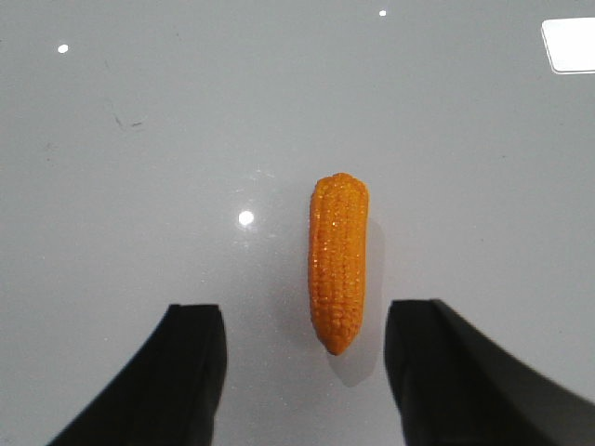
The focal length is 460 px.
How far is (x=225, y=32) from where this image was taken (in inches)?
20.44

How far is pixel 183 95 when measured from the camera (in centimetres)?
47.7

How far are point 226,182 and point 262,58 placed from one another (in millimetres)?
160

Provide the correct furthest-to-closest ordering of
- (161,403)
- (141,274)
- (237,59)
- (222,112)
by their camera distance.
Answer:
(237,59), (222,112), (141,274), (161,403)

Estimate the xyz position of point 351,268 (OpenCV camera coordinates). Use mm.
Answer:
(40, 39, 319)

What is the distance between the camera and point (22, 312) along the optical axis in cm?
37.3

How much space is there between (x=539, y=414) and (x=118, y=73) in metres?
0.53

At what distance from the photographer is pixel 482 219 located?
0.37 meters

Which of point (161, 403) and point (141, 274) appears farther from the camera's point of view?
point (141, 274)

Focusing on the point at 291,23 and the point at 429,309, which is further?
the point at 291,23

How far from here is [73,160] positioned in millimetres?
450

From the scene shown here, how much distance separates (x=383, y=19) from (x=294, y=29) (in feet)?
0.32

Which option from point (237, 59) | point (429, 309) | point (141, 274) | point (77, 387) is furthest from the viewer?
point (237, 59)

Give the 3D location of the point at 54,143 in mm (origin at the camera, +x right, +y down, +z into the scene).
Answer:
(-241, -69, 464)

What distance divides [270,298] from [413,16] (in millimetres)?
345

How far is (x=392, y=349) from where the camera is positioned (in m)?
0.11

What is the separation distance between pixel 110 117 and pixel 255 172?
6.86 inches

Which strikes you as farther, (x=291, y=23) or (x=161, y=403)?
(x=291, y=23)

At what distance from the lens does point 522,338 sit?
1.049ft

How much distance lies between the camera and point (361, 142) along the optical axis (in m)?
0.42

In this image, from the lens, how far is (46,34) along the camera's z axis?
554mm

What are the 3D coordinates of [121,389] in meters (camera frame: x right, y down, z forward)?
(-0.031, 0.031, 0.082)

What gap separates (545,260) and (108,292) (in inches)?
13.41
